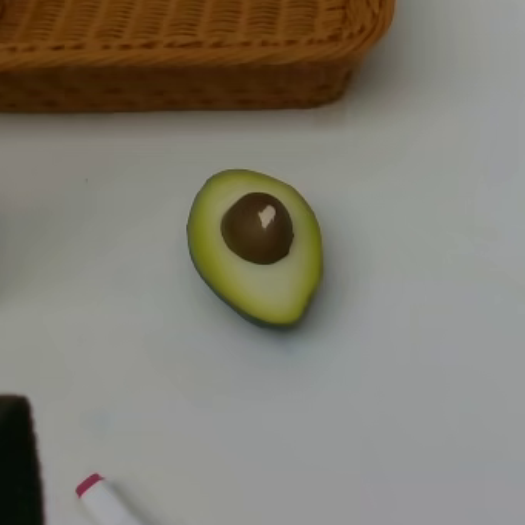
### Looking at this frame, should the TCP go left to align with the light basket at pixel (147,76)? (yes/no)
Yes.

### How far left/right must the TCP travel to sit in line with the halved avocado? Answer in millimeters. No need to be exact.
51 left

